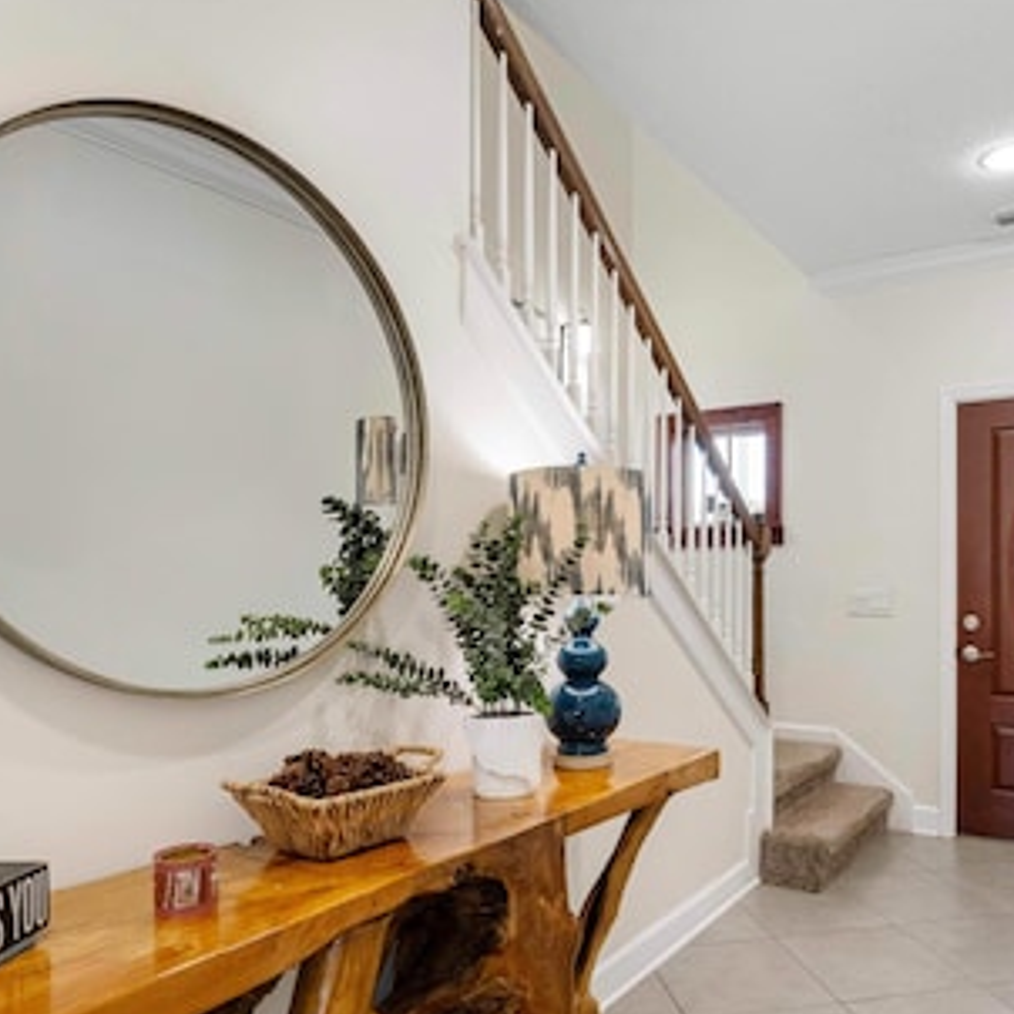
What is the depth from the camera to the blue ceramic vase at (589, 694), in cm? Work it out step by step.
Edges: (585, 605), (585, 765)
True span across the view ≈ 35.1 cm
Span in pixels = 765 − 605 = 160 px
Focal length ≈ 910 px
Distance = focal length × true span ÷ span in pixels = 910 × 35.1 ÷ 160 = 199.6 cm
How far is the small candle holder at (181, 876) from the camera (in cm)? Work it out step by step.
Edges: (185, 844), (185, 915)
True span across the view ≈ 9.0 cm
Span in pixels = 915 − 844 = 71 px
Distance = focal length × true span ÷ span in pixels = 910 × 9.0 ÷ 71 = 115.4 cm
